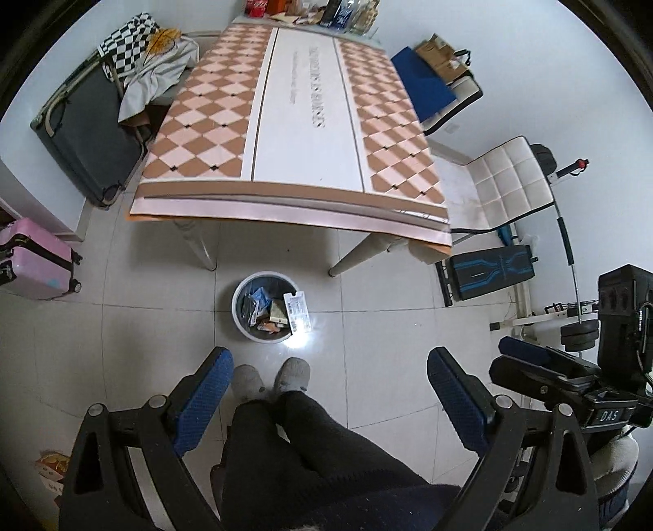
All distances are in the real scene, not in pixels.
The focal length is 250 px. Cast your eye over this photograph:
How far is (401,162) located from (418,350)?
101.7cm

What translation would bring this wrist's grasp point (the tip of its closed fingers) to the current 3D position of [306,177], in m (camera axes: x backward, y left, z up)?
(-0.298, 0.035, 0.215)

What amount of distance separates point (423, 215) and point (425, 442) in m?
1.280

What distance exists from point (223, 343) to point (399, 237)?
0.809 meters

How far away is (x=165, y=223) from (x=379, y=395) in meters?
1.310

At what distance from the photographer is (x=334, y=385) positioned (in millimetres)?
1049

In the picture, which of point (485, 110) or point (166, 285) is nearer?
point (166, 285)

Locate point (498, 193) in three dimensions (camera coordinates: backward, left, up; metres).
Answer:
(-1.034, -0.904, 0.435)

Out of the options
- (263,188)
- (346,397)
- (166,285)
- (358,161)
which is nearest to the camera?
(263,188)

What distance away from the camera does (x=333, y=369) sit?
1067 millimetres

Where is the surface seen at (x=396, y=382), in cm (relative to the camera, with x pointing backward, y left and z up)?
(-114.5, -34.8, -52.7)

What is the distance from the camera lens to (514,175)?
0.936 meters

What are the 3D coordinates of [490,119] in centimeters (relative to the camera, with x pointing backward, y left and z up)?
(-130.7, -124.3, 118.9)

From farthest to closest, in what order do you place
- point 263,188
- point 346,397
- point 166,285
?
point 346,397 → point 166,285 → point 263,188

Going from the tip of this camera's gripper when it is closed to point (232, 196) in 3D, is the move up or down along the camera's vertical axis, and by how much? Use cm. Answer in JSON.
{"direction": "up", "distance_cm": 16.9}

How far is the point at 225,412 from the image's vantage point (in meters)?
0.873

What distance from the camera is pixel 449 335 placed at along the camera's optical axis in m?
1.324

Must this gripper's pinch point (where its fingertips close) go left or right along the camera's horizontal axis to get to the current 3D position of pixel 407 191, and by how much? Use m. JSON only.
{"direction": "right", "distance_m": 0.174}

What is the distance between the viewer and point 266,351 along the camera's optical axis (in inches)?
39.22

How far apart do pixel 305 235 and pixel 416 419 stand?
112.5 cm

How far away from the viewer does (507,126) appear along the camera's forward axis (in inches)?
51.79

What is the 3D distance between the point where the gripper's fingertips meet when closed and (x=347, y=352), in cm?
102.9

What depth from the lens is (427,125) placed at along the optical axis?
1079mm

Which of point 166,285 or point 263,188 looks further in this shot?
point 166,285

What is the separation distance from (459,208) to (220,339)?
1185 mm

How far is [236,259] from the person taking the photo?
3.448 feet

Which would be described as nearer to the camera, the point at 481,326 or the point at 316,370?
the point at 316,370
